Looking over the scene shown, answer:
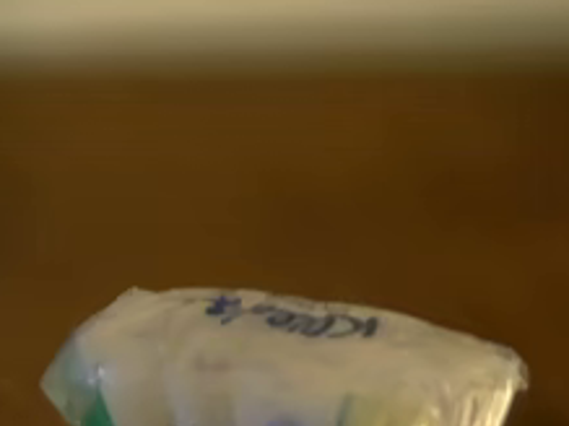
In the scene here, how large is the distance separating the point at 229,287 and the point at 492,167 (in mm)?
108

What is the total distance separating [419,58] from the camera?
31.7 centimetres

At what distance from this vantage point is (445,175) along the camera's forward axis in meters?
0.302

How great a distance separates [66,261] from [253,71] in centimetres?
9.3

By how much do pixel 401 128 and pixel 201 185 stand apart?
7.6cm

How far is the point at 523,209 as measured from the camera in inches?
11.95

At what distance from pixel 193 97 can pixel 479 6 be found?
104 mm

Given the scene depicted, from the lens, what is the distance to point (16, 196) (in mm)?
266

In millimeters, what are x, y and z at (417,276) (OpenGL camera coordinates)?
(45, -22, -285)

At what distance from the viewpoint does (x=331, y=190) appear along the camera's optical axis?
0.951 feet

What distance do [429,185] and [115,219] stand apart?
109mm

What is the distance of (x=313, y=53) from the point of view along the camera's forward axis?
308 millimetres

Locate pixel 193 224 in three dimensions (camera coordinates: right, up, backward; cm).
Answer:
(-2.9, -0.4, -27.5)

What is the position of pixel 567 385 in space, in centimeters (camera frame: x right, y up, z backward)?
(9.7, -5.9, -28.1)

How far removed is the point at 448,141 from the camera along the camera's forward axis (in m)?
0.307

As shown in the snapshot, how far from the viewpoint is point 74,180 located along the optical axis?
272 millimetres

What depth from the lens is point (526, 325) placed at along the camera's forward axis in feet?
0.941

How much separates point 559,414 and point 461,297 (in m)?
0.052
